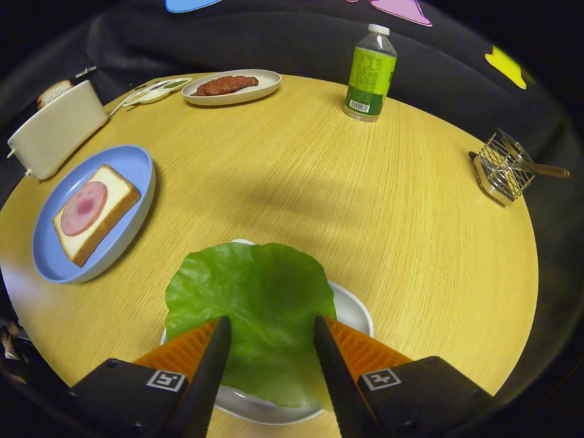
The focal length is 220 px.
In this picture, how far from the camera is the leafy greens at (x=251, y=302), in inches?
5.6 inches
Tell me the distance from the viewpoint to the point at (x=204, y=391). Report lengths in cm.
6.0 centimeters
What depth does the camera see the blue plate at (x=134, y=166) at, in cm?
23.5 centimeters
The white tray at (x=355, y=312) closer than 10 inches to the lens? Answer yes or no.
Yes
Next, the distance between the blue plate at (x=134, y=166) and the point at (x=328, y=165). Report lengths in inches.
9.9 inches
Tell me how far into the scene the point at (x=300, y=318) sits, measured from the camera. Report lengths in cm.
13.9 centimeters
